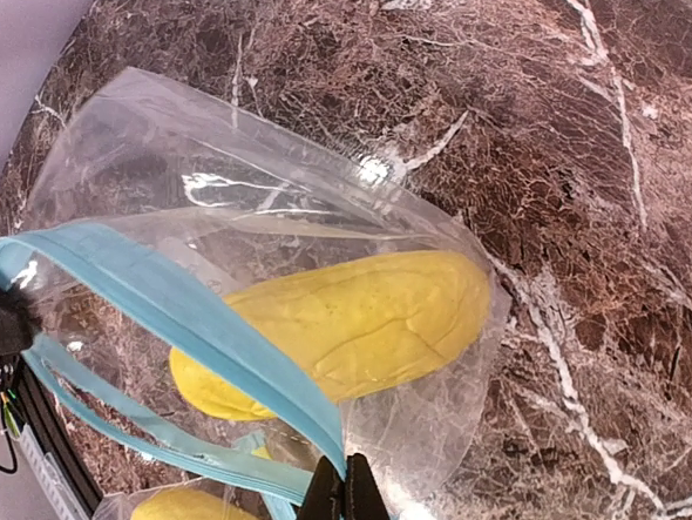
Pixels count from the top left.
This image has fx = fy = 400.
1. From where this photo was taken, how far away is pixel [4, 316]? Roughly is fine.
Approximately 9 cm.
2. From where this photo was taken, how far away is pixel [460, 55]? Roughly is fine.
Approximately 20 cm.
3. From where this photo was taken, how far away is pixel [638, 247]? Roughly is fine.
Approximately 16 cm.
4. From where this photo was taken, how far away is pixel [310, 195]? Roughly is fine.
Approximately 22 cm.
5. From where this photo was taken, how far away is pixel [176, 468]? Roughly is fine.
Approximately 24 cm.
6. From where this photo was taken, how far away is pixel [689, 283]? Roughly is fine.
Approximately 14 cm.
